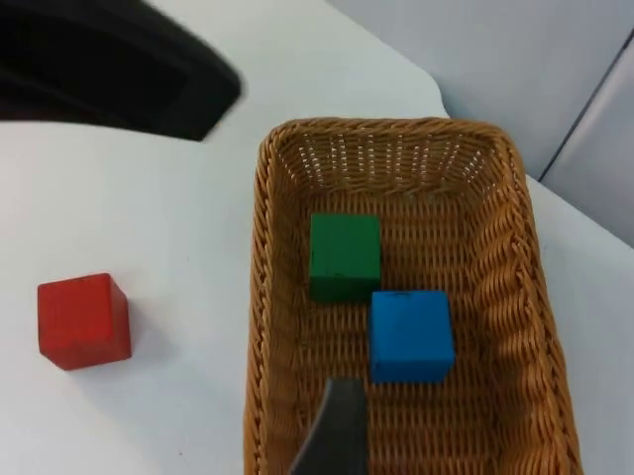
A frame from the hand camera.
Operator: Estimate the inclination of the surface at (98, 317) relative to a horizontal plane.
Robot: 3 deg
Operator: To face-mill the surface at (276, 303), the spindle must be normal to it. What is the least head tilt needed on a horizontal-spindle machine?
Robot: 17 deg
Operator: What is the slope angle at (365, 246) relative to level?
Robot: 1 deg
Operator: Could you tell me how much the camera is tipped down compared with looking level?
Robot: 62 deg
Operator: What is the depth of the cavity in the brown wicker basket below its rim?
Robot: 5.6 cm
